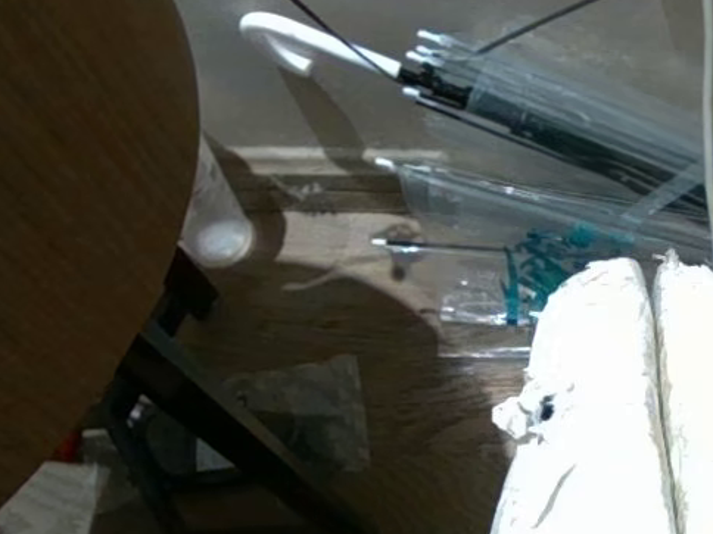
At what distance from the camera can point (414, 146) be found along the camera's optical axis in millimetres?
812

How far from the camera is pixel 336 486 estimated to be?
2.587 feet

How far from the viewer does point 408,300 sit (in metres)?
0.834

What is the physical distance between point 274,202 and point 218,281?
0.290ft

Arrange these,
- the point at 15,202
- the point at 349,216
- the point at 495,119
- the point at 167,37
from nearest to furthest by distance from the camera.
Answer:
the point at 15,202 → the point at 167,37 → the point at 495,119 → the point at 349,216

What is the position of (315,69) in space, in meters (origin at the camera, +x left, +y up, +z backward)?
(0.027, 0.150, -0.766)

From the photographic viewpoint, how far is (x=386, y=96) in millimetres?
770

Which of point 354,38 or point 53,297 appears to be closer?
point 53,297

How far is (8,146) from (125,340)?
0.297 ft

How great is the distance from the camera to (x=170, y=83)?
388 millimetres

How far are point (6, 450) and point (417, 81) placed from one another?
17.92 inches

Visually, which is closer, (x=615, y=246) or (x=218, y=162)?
(x=615, y=246)

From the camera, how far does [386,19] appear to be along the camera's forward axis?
0.706m

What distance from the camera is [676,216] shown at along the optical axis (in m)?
0.701

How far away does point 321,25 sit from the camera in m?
0.727

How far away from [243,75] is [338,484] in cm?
33.6

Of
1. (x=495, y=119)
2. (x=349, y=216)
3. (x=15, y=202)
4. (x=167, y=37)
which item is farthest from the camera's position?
(x=349, y=216)

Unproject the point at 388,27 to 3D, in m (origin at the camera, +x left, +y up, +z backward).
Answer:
(-0.026, 0.172, -0.711)

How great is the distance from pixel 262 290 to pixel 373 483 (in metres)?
0.203

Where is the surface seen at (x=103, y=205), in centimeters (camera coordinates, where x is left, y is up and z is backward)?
(8.1, 1.9, -34.1)

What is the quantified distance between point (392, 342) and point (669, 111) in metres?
0.302

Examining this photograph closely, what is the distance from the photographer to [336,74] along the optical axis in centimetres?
76.2

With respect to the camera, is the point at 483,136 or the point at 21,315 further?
the point at 483,136
